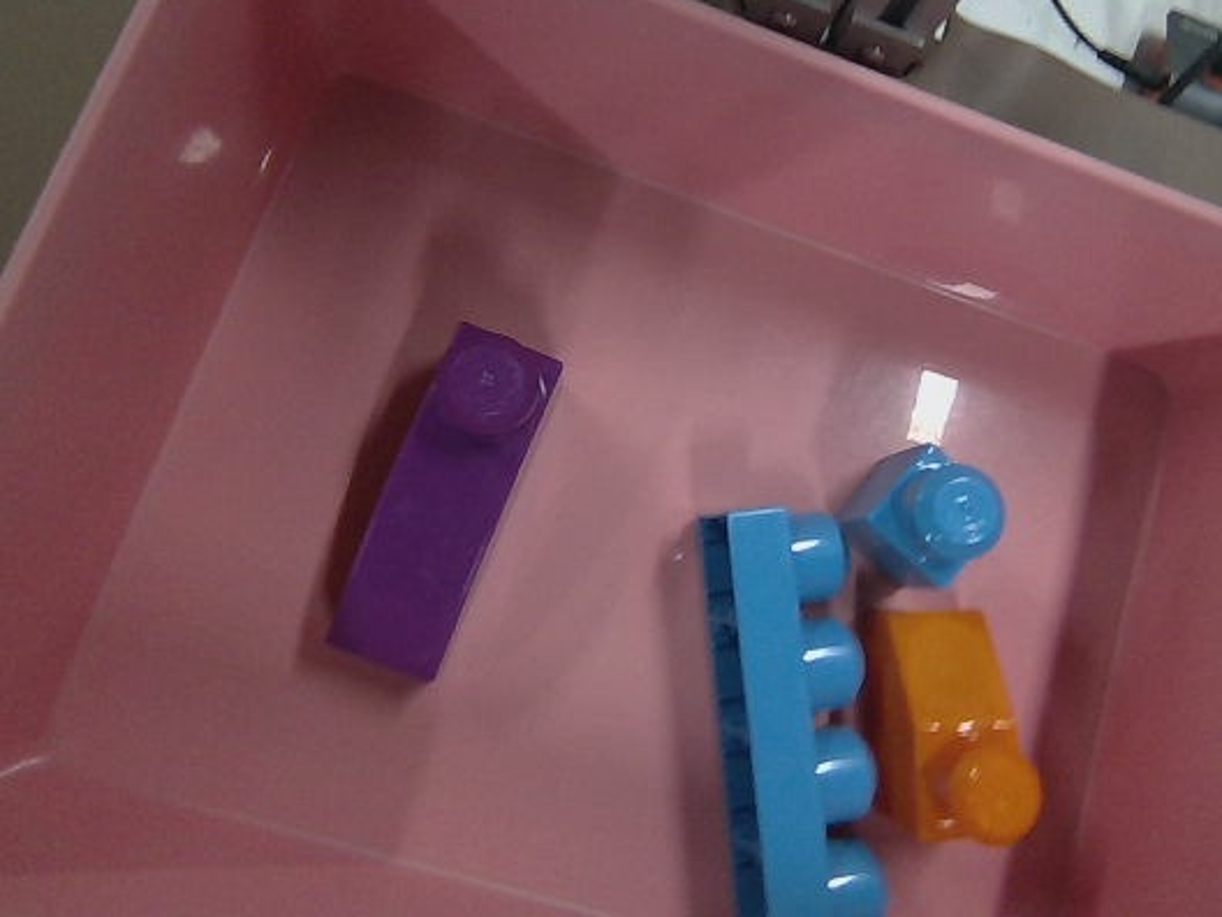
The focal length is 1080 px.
Q1. In the actual world, the purple block at [475, 424] is how far from the orange block at [959, 776]?
(A) 16 cm
(B) 24 cm
(C) 35 cm
A1. (A) 16 cm

Q2. How long is the purple block at [475, 424], measured along its longest visible side?
(A) 9 cm
(B) 7 cm
A2. (A) 9 cm

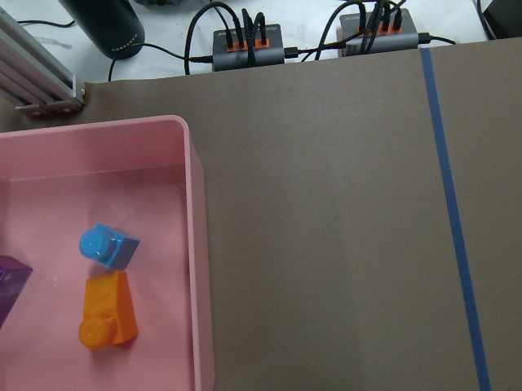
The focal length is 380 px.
Q3. In the actual world, the orange block at [109, 325] is how far from the purple block at [15, 273]?
(A) 12 cm
(B) 21 cm
A3. (A) 12 cm

